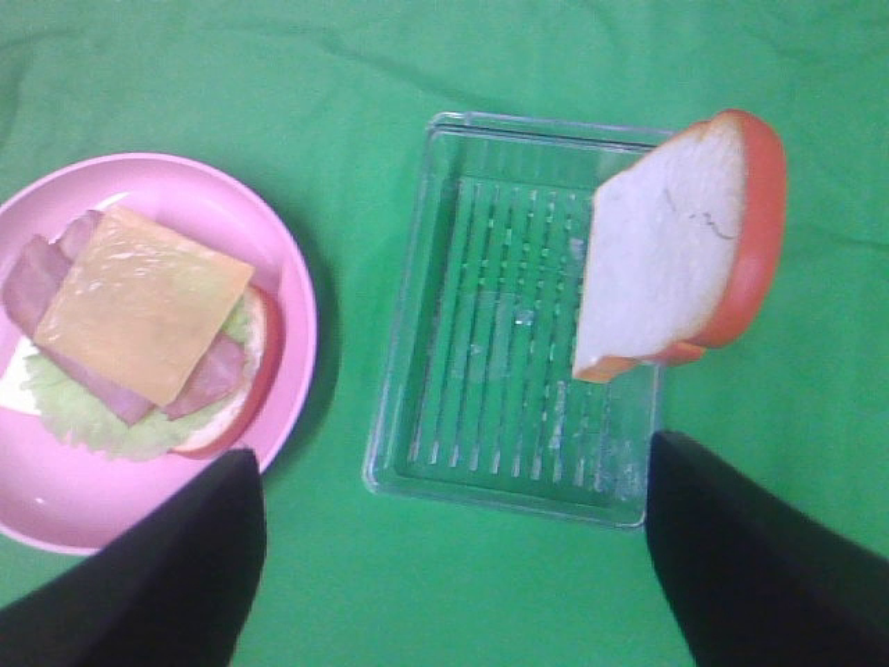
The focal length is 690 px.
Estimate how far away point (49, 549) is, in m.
0.340
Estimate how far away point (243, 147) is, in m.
0.427
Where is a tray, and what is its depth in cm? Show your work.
Location: (486, 423)
Edge pixels: (501, 506), (558, 121)
Apparent size = √((558 - 501)² + (506 - 121)²) = 389 px
Physical size ≈ 21.1 cm
Depth = focal length · physical size / apparent size = 690 · 21.1 / 389 = 37.4 cm
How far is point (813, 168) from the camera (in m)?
0.405
